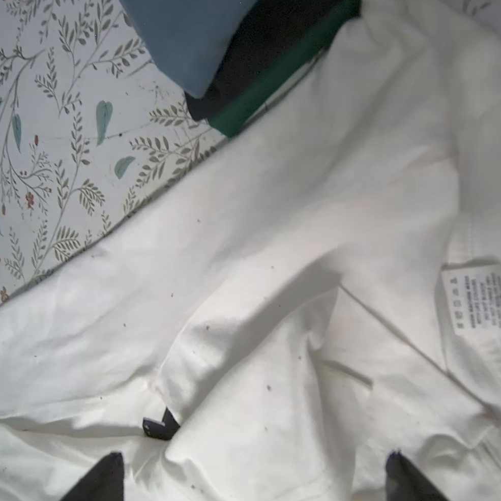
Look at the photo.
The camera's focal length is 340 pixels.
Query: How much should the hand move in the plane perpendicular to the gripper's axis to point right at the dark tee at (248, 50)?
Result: It needs 0.0cm to the left and 10.5cm up.
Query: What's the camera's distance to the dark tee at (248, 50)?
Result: Approximately 16.5cm.
